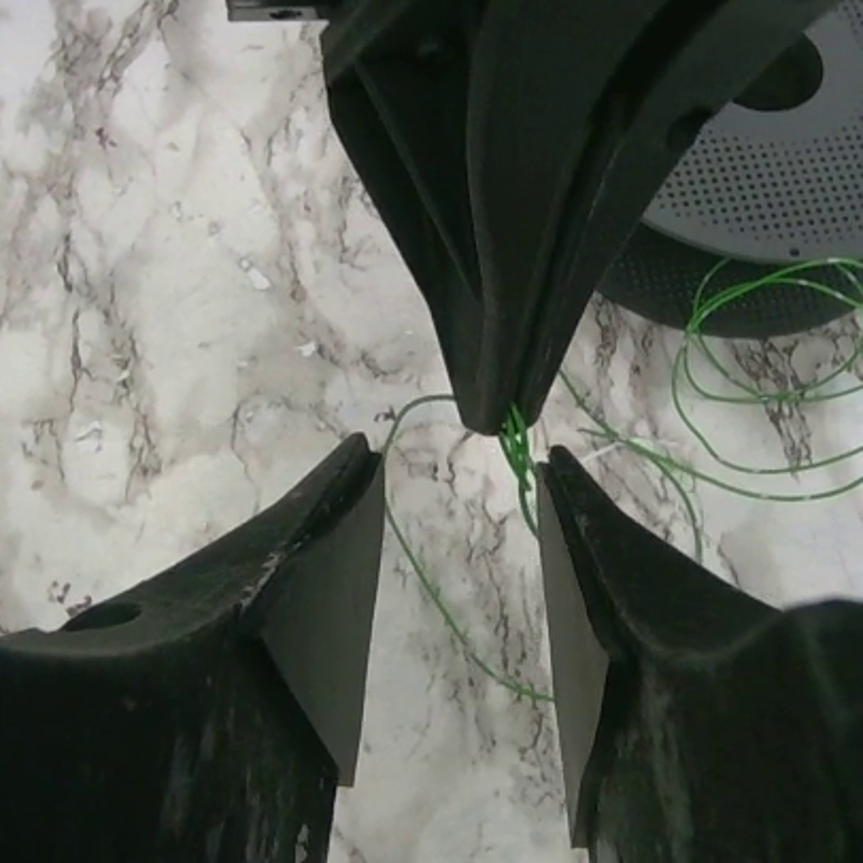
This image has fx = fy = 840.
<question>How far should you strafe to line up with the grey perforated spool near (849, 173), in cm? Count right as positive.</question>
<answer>+14.8</answer>
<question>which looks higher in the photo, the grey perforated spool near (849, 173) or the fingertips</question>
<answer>The grey perforated spool near (849, 173).</answer>
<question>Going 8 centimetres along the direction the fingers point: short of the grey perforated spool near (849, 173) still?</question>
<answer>Yes.</answer>
